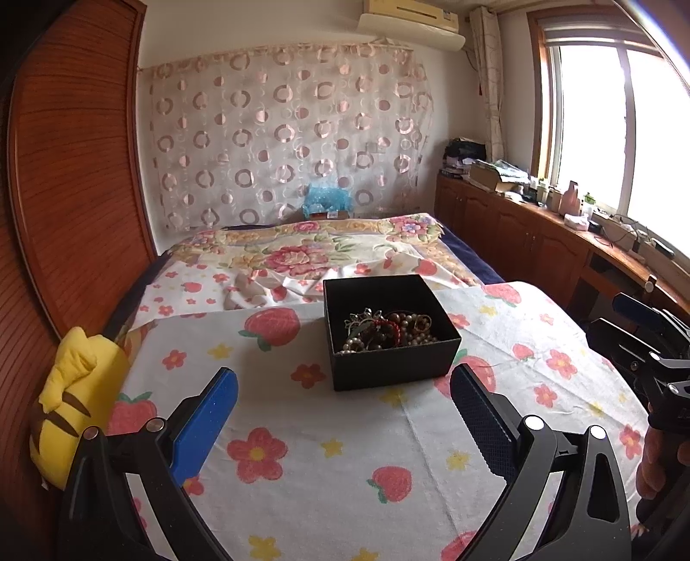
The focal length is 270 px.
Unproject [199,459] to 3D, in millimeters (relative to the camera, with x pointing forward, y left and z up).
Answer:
(66, 49, -55)

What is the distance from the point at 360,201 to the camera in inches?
82.02

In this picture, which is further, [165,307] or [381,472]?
[165,307]

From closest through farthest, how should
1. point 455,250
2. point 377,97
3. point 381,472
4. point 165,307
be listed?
1. point 381,472
2. point 165,307
3. point 455,250
4. point 377,97

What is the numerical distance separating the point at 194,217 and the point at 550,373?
7.509 feet

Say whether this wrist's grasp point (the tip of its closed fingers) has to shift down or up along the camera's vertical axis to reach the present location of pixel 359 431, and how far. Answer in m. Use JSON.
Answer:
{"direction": "down", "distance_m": 0.090}

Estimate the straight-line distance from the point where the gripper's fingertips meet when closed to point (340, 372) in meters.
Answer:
0.114

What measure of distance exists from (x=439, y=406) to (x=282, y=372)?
170 millimetres

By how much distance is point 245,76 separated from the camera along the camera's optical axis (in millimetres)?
1350

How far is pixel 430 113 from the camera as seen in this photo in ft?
5.705

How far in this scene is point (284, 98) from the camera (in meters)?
1.522

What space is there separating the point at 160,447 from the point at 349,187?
2.163m

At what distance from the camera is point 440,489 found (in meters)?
0.165

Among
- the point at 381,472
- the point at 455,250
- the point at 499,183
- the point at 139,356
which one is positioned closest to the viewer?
the point at 381,472

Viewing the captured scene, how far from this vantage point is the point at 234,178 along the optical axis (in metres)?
1.764

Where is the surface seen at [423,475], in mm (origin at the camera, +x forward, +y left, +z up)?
(178, -66, -153)

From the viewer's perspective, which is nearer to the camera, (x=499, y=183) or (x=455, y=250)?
(x=455, y=250)

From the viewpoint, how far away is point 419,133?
181.6 centimetres

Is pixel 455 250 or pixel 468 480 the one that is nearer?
pixel 468 480

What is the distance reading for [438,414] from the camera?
0.751 ft

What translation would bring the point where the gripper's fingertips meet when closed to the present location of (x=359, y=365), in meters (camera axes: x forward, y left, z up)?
(0.104, -0.014, -0.030)

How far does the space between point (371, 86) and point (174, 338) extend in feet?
6.945

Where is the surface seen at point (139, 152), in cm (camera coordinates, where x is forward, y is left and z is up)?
(140.7, 163.1, 111.7)

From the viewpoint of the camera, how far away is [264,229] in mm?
1356

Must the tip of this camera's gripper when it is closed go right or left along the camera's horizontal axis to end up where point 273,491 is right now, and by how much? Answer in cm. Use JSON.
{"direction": "left", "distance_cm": 5.8}

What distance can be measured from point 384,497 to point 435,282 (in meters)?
0.685

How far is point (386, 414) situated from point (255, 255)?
3.472ft
